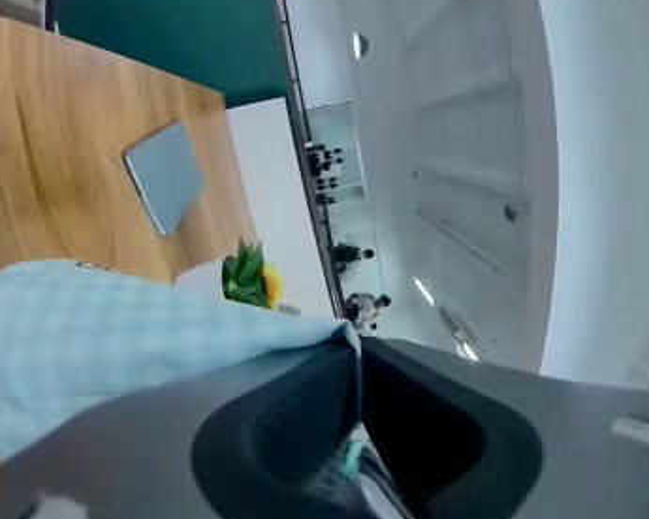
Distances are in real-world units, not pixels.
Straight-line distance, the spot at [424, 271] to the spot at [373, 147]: 294 cm.
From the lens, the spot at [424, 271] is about 611 cm away.
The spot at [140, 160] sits 39 cm from the camera.
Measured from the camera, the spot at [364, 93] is 492 cm away.
